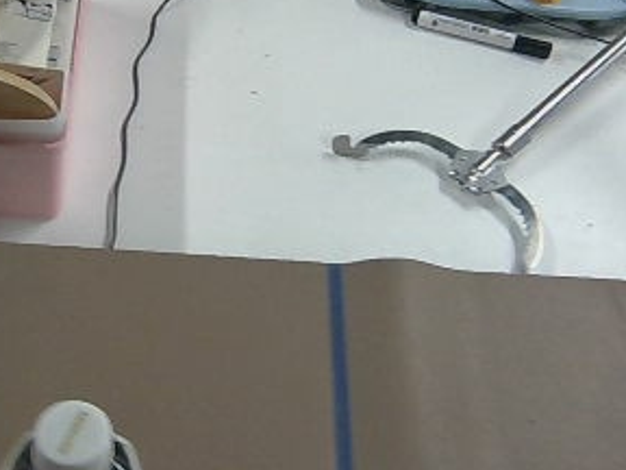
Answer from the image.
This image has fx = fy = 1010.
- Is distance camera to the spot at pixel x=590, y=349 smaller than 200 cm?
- yes
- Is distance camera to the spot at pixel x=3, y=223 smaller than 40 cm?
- no
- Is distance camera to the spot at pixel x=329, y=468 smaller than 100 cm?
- yes
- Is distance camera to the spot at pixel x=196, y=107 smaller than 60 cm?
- no
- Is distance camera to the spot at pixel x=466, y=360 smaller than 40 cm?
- no
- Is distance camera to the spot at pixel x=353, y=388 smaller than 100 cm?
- yes
